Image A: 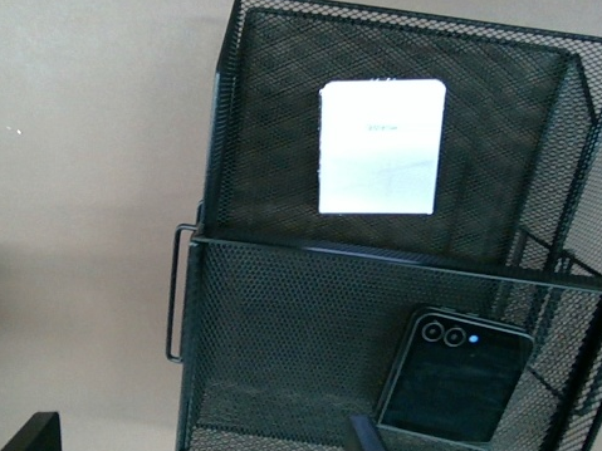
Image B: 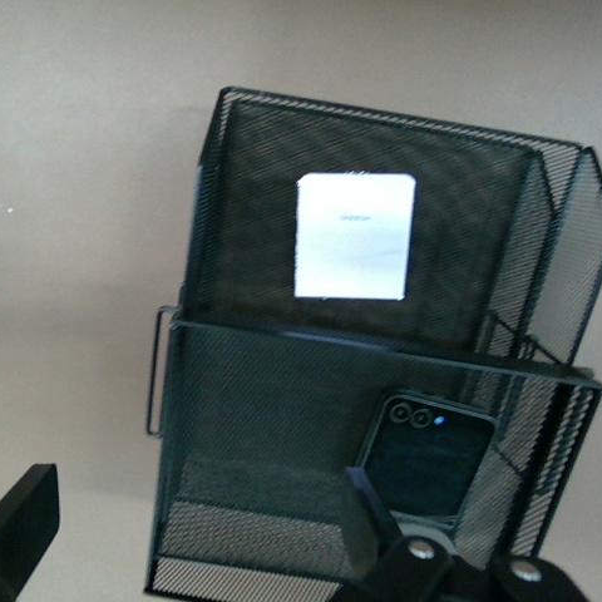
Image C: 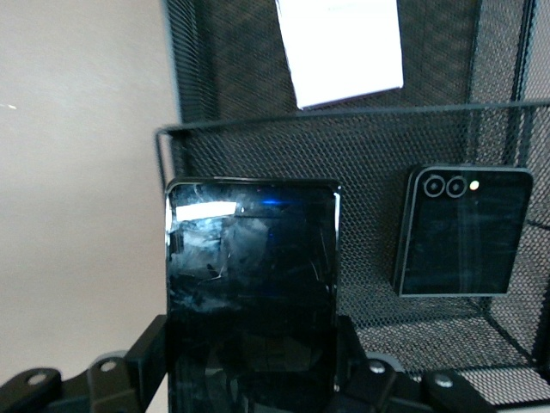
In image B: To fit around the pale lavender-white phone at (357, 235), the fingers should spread 7.6 centimeters.
